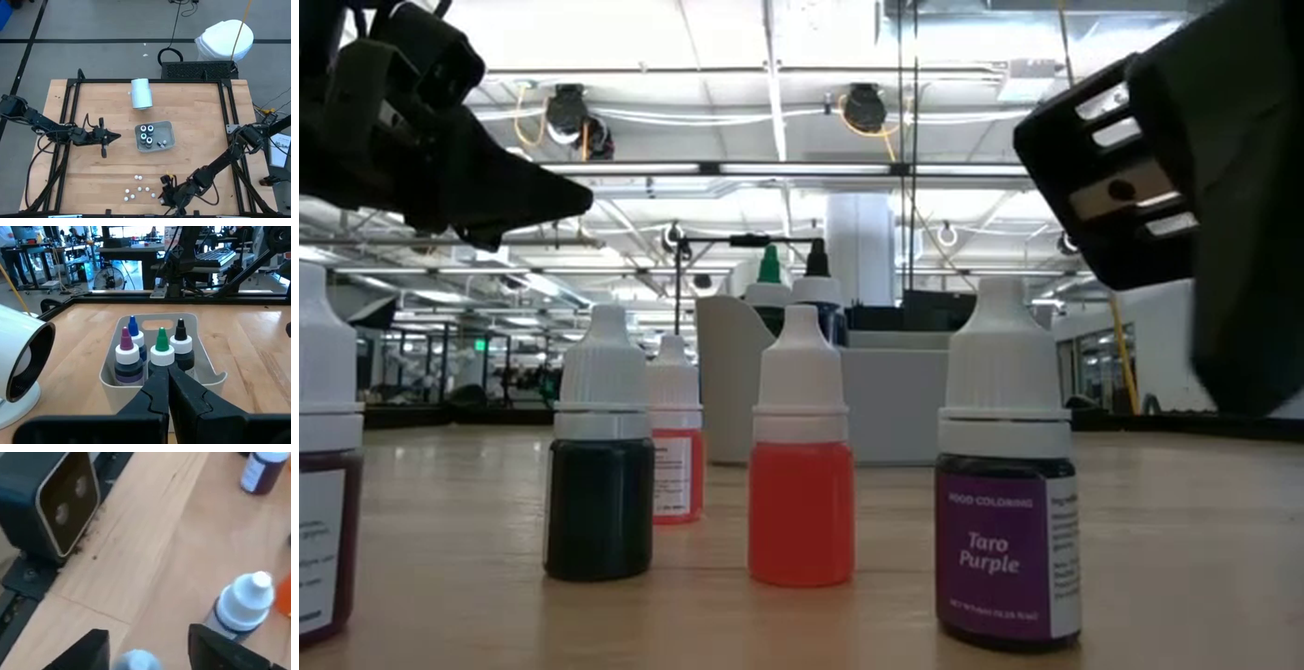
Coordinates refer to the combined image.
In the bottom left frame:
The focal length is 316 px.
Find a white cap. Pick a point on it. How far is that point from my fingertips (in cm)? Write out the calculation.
Where the fingertips would meet: at (149, 635), depth ≈ 10.9 cm
White cap: at (240, 604), depth ≈ 10.7 cm
Forward = object depth - fingertip depth = 10.7 - 10.9 = -0.2 cm
Right of the fingertips ≈ 3.1 cm
Down from the fingertips ≈ -1.1 cm
Straight-line distance = √(forward² + right² + down²) = √((-0.2)² + 3.1² + (-1.1)²) = 3.3 cm
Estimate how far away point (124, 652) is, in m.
0.14
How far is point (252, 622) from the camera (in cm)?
11.2
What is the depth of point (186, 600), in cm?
15.0
